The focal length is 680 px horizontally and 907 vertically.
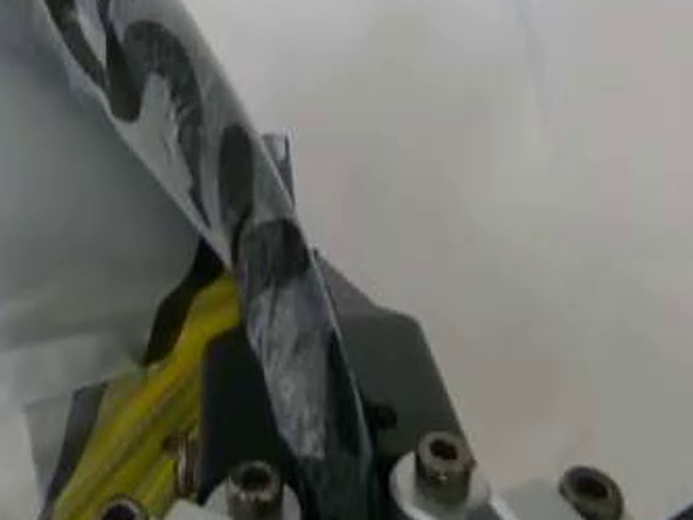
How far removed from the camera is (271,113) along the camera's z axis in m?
0.31

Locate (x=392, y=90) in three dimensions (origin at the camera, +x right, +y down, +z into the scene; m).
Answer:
(0.019, -0.058, 0.322)

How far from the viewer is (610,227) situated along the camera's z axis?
15.26 inches

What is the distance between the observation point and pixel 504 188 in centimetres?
35.9

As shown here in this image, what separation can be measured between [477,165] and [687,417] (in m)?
0.21

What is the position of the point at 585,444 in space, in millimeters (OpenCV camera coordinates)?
(145, 86, 445)

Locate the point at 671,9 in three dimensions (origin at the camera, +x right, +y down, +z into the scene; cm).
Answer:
(14.9, -8.7, 35.0)

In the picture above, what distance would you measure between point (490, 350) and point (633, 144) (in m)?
0.11

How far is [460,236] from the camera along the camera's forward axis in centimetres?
36.2

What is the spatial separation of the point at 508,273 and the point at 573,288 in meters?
0.04

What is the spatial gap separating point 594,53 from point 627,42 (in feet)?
0.06

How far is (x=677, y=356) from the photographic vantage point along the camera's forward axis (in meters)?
0.44

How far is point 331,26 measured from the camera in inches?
11.89

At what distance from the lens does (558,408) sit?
0.43 metres

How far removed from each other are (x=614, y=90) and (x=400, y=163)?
0.11 meters

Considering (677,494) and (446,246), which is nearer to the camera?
(446,246)

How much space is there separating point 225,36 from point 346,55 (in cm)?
5.5

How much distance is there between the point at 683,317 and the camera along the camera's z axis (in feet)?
1.40

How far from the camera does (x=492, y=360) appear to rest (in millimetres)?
398
